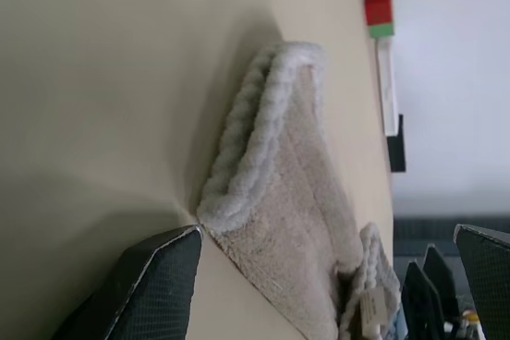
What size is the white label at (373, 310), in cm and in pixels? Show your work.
Physical size: about 3.0 cm
Endpoints: (372, 290), (376, 335)
Apparent size = sqrt((376 - 372)^2 + (335 - 290)^2) = 45 px
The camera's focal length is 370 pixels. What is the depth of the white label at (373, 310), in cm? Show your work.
Depth = focal length * physical size / apparent size = 370 * 3.0 / 45 = 24.7 cm
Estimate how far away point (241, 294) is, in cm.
12.6
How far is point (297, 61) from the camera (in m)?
0.129
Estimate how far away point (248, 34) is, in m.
0.130
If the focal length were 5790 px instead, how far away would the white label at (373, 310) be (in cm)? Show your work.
Depth = focal length * physical size / apparent size = 5790 * 3.0 / 45 = 386.0 cm
